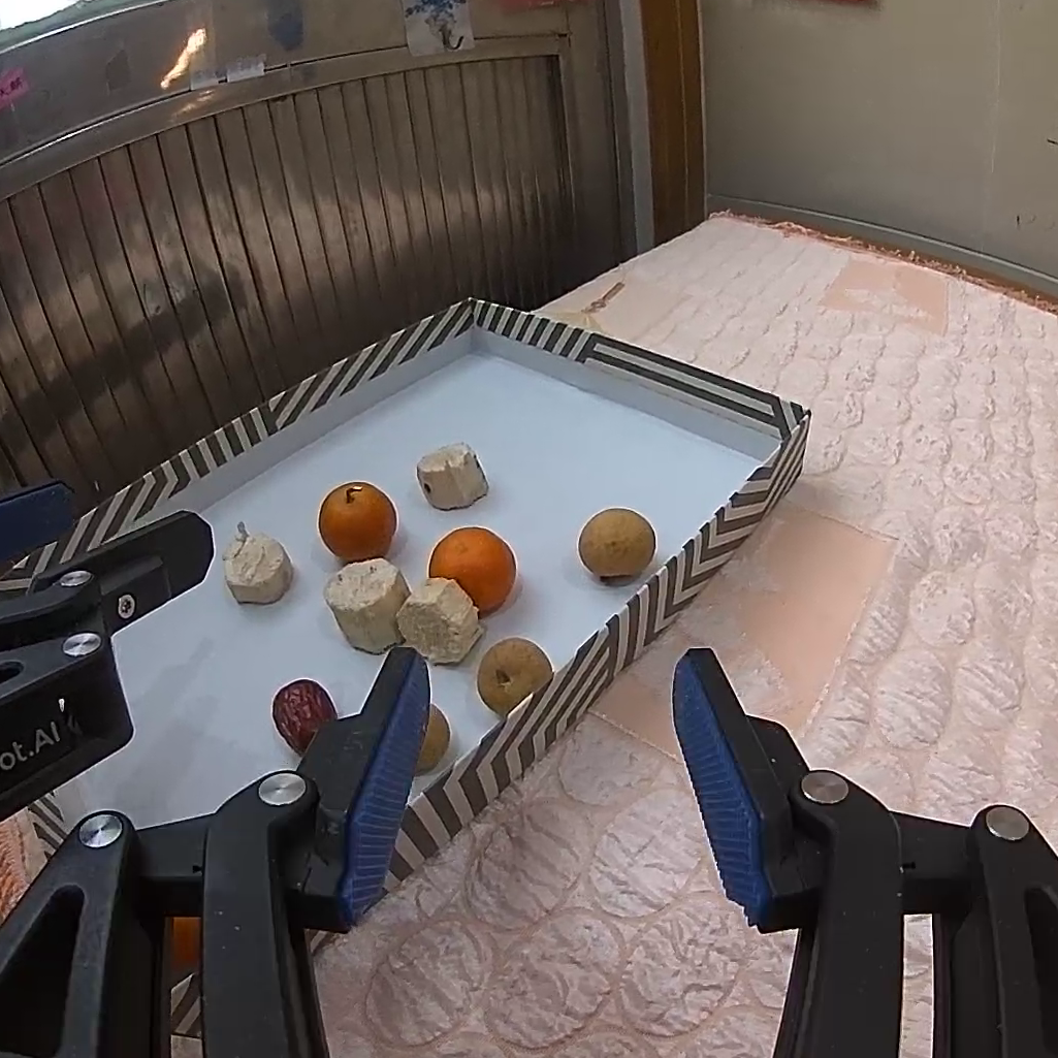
The orange at (475, 556) is roughly 3.1 centimeters across.
The distance between the lens and the pink quilted cover is 21.4 centimeters.
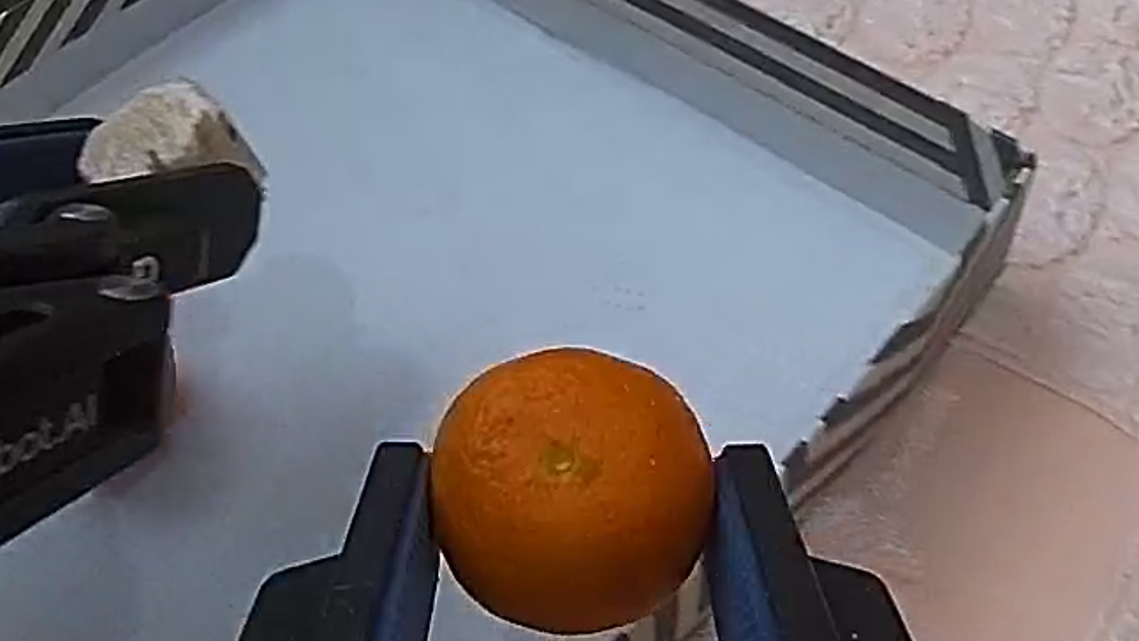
The small orange at (565, 483) is roughly 3.0 centimeters across.
The distance between the lens and the small orange at (565, 483) is 10.8 centimeters.
